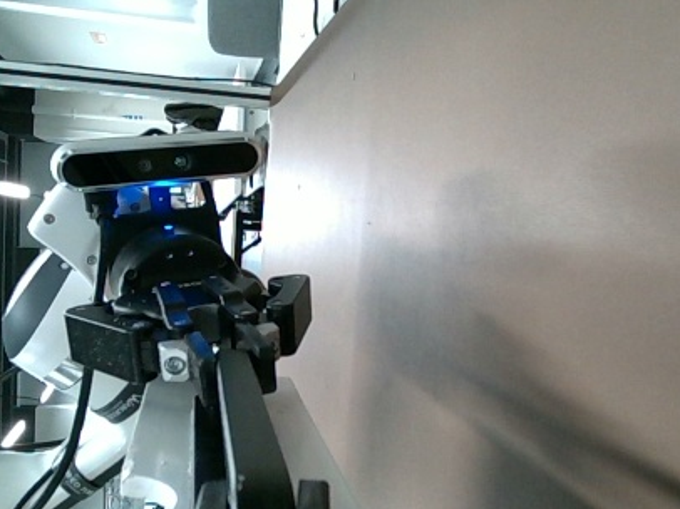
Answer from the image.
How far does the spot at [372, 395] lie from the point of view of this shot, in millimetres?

About 571 mm.

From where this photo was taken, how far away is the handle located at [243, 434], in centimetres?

About 15.8 cm.

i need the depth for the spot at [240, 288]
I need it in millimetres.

About 299 mm.

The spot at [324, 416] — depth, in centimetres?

About 75.5 cm.

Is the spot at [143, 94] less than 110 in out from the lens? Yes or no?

Yes.

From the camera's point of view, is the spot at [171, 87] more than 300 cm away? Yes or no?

No.

